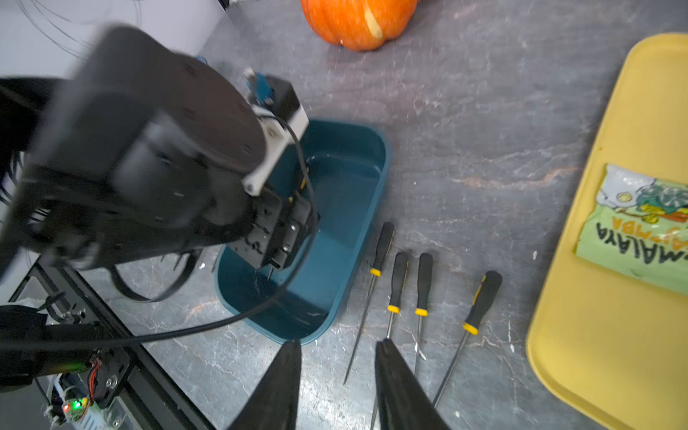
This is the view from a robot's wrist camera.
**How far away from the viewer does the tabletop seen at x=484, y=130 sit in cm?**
31.0 centimetres or so.

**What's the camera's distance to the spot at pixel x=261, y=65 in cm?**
I'd estimate 51.5 centimetres.

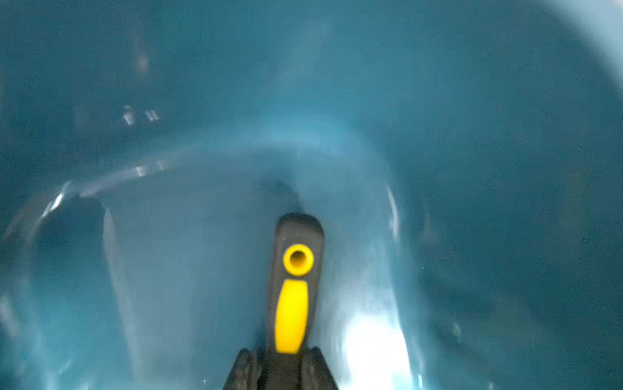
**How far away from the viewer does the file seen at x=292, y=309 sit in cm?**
7.6 centimetres or so.

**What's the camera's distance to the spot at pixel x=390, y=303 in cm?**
I'd estimate 10.1 centimetres.

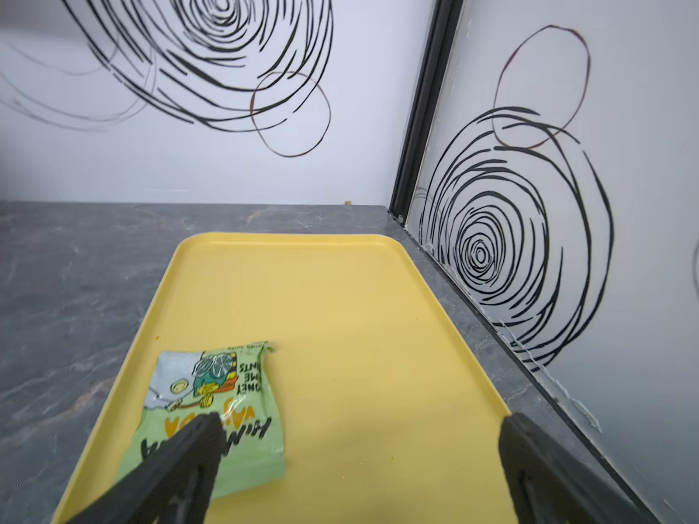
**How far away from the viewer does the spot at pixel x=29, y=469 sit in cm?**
17.0 centimetres or so.

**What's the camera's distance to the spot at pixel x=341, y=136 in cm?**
I'd estimate 50.2 centimetres.

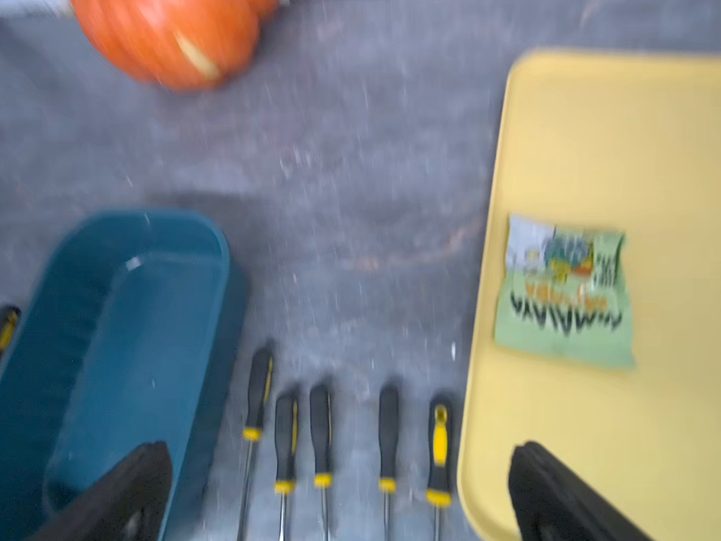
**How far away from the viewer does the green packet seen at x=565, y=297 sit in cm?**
27.8 centimetres or so.

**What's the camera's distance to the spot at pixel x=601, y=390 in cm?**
I'd estimate 26.0 centimetres.

